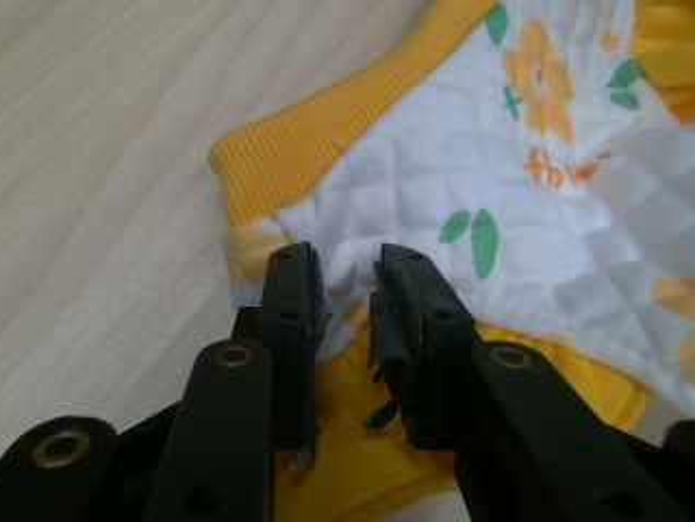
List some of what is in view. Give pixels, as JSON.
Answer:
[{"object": "garment", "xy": [544, 207]}]

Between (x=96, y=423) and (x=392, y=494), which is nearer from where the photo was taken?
(x=96, y=423)

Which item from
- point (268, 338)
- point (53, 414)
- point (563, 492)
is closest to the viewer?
point (563, 492)

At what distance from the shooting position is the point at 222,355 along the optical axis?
0.070m

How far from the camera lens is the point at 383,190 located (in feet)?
0.336

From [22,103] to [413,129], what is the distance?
11.1cm

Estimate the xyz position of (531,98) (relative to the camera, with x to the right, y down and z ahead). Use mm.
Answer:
(42, -38, 113)

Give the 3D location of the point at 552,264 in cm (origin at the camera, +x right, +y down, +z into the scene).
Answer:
(4.2, 0.1, 10.0)

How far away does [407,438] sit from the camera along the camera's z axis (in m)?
0.080

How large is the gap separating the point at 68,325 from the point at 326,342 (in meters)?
0.067

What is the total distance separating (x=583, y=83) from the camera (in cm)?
12.4

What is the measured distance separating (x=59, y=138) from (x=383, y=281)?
100 millimetres

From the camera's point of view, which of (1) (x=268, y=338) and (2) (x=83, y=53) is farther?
(2) (x=83, y=53)

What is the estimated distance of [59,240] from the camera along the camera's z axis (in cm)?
11.6

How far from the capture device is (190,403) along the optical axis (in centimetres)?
5.9

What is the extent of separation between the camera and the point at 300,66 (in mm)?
139

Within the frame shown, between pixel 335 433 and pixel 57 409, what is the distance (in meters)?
0.069

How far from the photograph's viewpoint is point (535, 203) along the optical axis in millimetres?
103
